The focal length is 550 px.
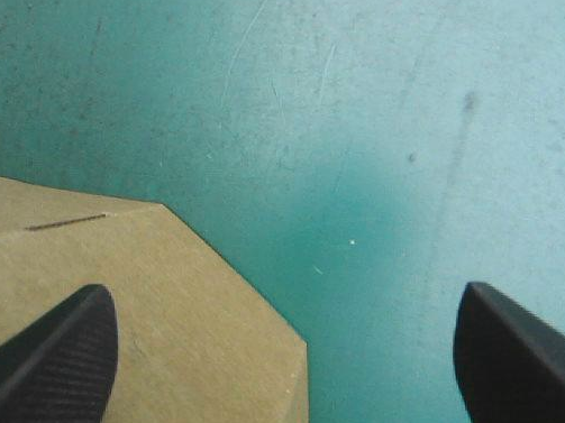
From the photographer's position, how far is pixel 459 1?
0.263 metres

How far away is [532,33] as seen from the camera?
0.261m

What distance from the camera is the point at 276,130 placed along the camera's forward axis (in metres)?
0.280

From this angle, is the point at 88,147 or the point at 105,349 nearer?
the point at 105,349

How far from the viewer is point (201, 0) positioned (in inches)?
10.92

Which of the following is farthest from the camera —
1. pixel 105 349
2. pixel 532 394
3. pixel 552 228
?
pixel 552 228

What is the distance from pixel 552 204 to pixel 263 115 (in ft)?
0.478

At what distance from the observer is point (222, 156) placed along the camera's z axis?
0.285 metres

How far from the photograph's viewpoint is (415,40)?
26.8cm

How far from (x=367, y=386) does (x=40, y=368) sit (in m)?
0.224

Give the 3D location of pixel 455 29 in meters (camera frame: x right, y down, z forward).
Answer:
(0.083, -0.088, 0.265)

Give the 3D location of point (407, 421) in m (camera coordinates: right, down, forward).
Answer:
(0.062, 0.105, 0.288)

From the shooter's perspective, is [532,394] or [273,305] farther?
[273,305]

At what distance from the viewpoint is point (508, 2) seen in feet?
0.855

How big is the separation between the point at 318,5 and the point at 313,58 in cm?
2.6

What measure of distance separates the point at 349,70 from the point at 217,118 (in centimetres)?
7.1

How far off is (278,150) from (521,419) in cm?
20.1

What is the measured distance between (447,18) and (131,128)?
0.168 m

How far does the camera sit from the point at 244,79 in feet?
0.916

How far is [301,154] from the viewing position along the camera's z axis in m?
0.280

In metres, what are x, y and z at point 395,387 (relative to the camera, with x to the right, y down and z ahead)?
(0.057, 0.088, 0.286)

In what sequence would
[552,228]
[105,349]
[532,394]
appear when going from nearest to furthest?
[532,394]
[105,349]
[552,228]

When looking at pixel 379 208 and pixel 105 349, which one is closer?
pixel 105 349
